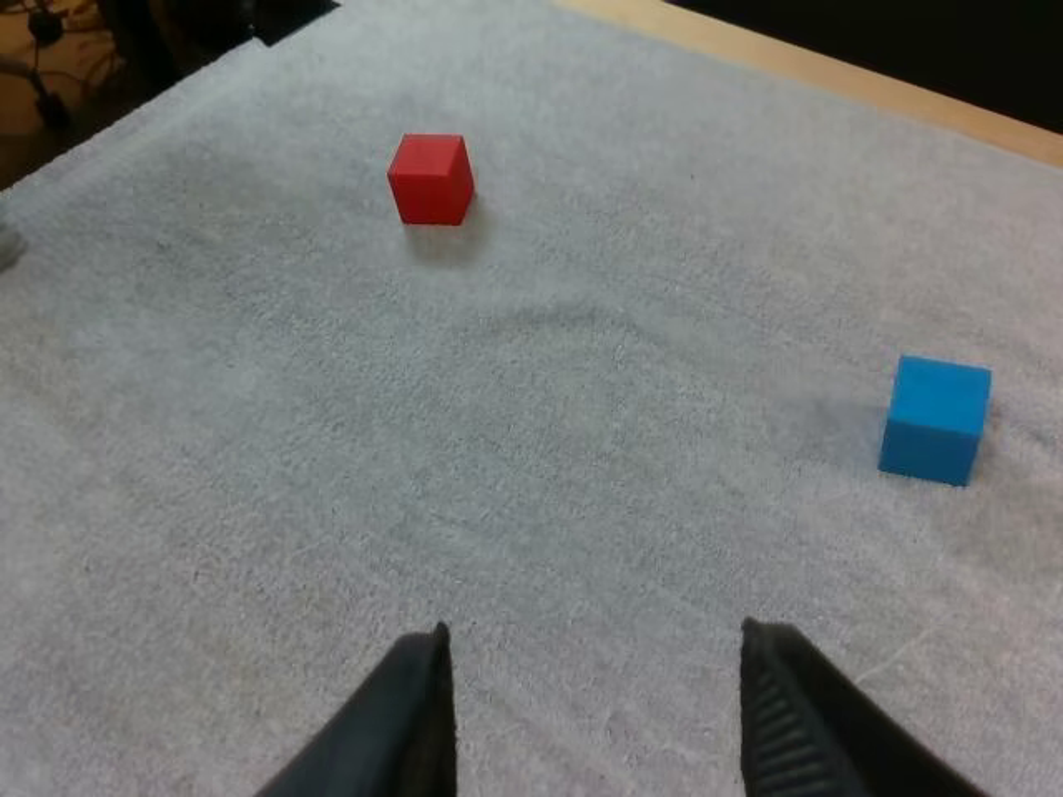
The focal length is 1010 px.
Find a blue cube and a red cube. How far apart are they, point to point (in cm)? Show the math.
Blue cube: at (939, 405), depth ≈ 44.8 cm
Red cube: at (429, 175), depth ≈ 59.9 cm
Offset across the image ≈ 27.8 cm
Depth offset = 59.9 − 44.8 = 15.1 cm
Distance = √(offset across the image² + depth offset²) = √(27.8² + 15.1²) = 31.6 cm
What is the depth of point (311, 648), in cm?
46.1
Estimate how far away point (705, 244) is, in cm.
59.0
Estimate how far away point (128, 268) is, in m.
0.648
